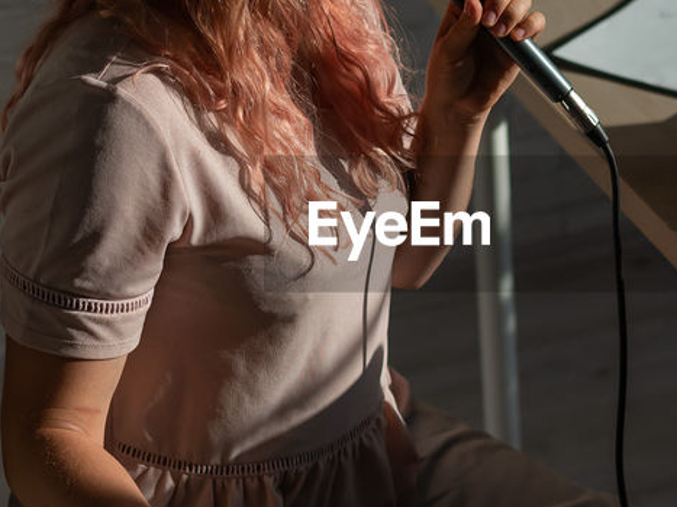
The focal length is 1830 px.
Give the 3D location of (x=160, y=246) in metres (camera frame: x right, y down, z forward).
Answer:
(-0.14, -0.01, 1.43)

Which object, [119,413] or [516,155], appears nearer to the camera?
[119,413]

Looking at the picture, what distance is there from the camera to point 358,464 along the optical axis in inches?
66.2

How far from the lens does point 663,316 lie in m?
2.97

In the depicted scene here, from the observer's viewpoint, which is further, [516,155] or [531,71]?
[516,155]

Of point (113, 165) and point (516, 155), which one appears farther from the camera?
point (516, 155)

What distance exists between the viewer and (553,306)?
304 cm

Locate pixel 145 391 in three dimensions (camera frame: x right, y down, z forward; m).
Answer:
(-0.16, 0.12, 1.57)

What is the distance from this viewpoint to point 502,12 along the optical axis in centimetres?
160

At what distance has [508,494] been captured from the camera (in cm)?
172

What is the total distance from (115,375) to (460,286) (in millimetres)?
1733

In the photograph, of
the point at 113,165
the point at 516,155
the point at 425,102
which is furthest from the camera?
the point at 516,155

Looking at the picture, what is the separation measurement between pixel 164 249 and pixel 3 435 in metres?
0.18

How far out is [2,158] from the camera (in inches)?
57.9

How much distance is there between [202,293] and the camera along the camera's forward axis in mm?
1529

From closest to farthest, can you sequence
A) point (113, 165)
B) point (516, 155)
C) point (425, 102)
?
point (113, 165) < point (425, 102) < point (516, 155)

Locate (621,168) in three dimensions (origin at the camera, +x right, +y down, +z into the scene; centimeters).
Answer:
(27, -8, 176)

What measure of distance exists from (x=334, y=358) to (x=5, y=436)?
0.33 metres

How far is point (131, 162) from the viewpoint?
1406 millimetres

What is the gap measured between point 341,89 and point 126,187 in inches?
12.5

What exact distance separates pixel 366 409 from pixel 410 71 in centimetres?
34

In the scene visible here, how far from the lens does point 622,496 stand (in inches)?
64.8

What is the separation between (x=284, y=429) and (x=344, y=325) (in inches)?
4.1
